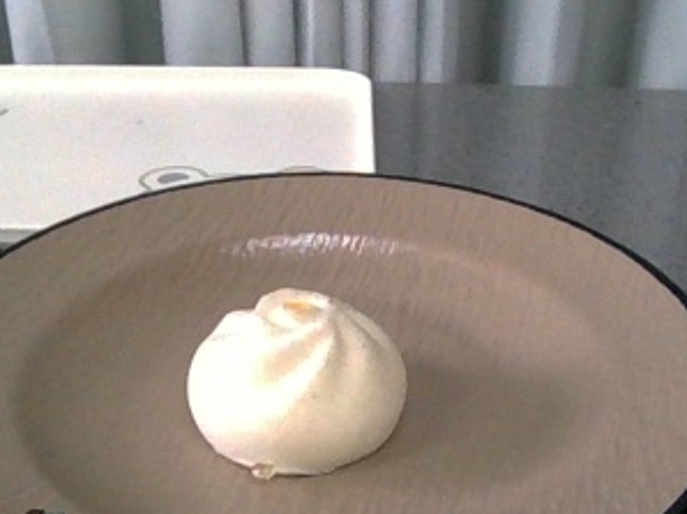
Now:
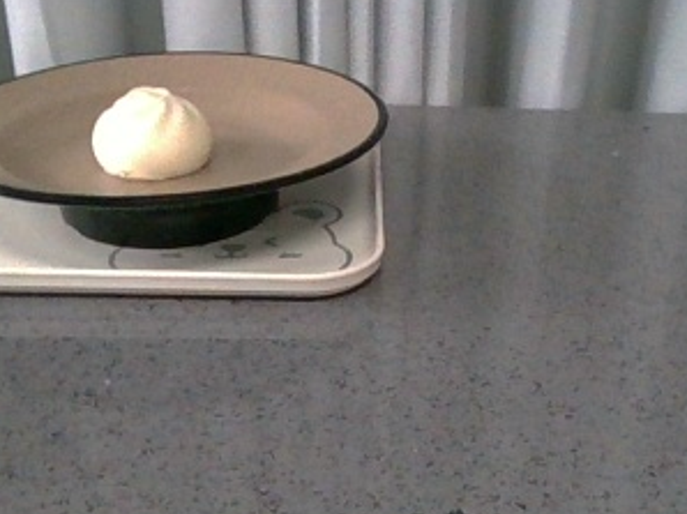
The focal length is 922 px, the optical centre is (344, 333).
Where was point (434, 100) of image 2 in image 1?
[428, 76]
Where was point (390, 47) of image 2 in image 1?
[385, 25]
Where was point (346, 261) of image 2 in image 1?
hidden
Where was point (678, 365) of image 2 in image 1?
hidden
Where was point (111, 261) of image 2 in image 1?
hidden
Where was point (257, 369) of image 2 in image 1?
hidden
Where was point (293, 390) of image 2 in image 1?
hidden
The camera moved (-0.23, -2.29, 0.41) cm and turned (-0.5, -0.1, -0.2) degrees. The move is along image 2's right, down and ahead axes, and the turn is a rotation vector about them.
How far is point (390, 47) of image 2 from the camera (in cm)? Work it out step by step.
In image 1: (385, 25)
Lens distortion: small
Without the rotation = (385, 25) rotated by (0.5, 0.1, 0.2) degrees = (388, 16)
Parallax in y = 16 − 47 = -31 px
Pixels from centre = 16 − 333 = -317 px
Depth = (focal length × move down − pixels from centre × move ahead) / parallax = (922 × (-2.29) − (-317) × 0.41) / (-31) = (-2111.38 − (-129.97)) / (-31) = -1981.41 / (-31) = 63.9 cm
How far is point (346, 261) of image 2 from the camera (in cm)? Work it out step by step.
In image 1: hidden, so can't triangulate
Estimated depth ≈ 42.8 cm
